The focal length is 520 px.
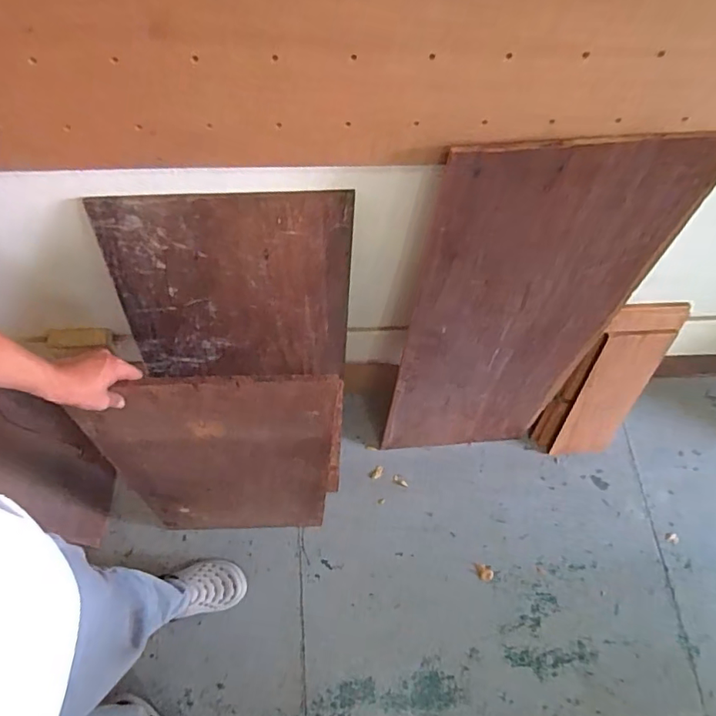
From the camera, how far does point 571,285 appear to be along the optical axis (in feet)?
2.965

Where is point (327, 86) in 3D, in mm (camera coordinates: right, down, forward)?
(-37, -296, 598)

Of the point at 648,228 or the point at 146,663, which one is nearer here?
the point at 648,228

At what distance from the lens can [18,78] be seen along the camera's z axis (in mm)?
556

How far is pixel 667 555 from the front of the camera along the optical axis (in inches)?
52.63

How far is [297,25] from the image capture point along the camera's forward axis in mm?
537

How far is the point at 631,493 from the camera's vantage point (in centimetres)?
140.1

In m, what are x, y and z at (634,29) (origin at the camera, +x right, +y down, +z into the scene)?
(0.282, -0.334, 0.589)

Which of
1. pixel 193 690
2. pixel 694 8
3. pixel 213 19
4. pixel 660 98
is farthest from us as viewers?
pixel 193 690

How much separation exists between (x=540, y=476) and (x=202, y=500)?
0.886 meters

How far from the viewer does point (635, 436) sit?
4.779ft

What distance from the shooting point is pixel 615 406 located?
1316mm

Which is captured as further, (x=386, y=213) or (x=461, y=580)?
(x=461, y=580)

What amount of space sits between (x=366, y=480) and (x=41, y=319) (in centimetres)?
84.9

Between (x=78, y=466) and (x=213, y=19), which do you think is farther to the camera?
(x=78, y=466)

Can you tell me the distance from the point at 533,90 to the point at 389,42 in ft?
0.603

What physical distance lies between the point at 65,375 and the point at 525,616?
116.4 cm

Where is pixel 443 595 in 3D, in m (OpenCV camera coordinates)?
(0.206, 0.591, 1.248)

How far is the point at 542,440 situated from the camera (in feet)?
4.645

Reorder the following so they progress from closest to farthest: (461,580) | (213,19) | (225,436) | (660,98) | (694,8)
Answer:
(213,19)
(694,8)
(660,98)
(225,436)
(461,580)

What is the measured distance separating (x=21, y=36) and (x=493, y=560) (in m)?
1.323

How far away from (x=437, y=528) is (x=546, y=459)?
1.192 ft

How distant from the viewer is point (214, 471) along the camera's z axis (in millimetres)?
930
